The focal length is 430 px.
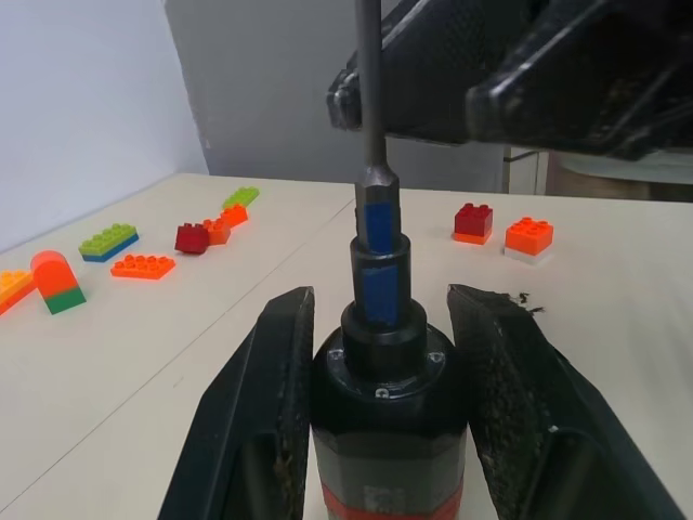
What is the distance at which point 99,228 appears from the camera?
566mm

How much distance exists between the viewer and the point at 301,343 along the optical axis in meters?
0.070

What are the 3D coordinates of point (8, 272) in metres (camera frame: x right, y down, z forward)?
(-0.342, 0.010, 0.425)

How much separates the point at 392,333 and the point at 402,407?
1.2 centimetres

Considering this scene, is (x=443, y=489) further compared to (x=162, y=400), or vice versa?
(x=162, y=400)

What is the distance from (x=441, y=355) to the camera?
0.260ft

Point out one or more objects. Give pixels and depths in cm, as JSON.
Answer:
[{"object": "collar", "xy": [379, 265], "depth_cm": 7.0}, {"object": "screwdriver", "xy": [388, 432], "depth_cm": 7.1}]

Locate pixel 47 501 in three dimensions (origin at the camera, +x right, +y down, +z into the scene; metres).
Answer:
(-0.155, 0.124, 0.218)

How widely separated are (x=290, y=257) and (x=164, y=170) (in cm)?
43.1

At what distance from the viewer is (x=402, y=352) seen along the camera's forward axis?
2.86 inches

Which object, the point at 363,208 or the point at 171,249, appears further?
the point at 171,249

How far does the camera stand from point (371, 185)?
66 mm

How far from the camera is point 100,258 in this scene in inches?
18.18

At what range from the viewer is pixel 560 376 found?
0.202 feet

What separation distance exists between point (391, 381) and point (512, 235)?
1.109ft

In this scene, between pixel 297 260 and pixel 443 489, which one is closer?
pixel 443 489

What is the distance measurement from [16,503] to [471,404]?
25.8 centimetres

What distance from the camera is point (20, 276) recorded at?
1.376 ft
